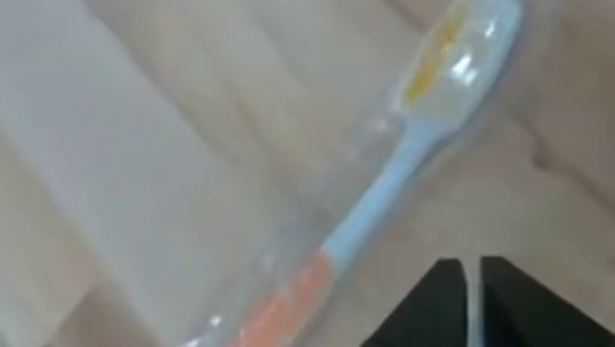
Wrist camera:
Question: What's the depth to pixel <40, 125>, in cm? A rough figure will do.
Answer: 19 cm

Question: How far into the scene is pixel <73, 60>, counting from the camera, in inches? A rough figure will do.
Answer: 7 in

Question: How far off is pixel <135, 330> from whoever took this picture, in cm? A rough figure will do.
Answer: 17 cm

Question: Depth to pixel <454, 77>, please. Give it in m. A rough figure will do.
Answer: 0.14 m

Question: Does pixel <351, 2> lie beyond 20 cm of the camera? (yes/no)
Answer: no

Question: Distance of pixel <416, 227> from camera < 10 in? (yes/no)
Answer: yes

